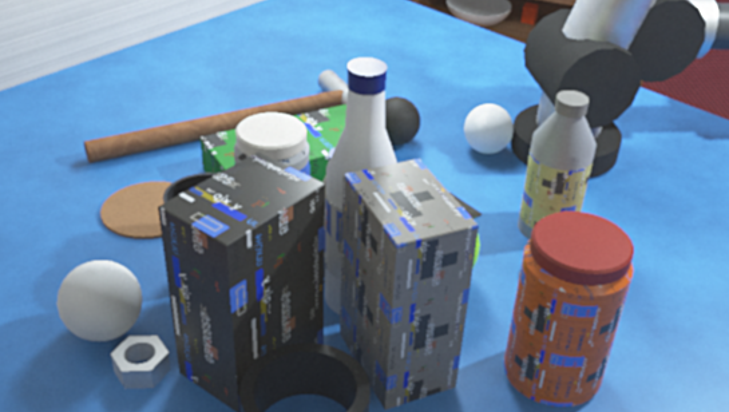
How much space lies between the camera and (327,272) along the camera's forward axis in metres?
0.757

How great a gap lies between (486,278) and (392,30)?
578 mm

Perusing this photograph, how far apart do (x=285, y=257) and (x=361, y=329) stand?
0.098 m

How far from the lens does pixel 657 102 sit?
1127 mm

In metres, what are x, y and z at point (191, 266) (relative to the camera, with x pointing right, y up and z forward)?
(-0.122, -0.043, 0.613)

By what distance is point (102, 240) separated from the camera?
33.15 inches

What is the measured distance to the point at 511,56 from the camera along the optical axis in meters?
1.223

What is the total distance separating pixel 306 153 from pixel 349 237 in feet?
0.460

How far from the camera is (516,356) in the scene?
0.676 m

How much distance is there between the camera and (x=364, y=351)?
691 millimetres

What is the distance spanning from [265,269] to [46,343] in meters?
0.232

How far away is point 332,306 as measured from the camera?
2.520ft

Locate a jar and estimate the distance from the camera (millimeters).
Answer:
(567, 306), 617 millimeters

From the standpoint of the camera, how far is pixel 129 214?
2.857ft

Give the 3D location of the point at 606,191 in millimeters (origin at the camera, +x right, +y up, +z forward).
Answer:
(270, 16, 945)

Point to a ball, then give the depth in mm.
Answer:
[488, 129], 964 mm

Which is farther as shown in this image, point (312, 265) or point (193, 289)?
point (312, 265)
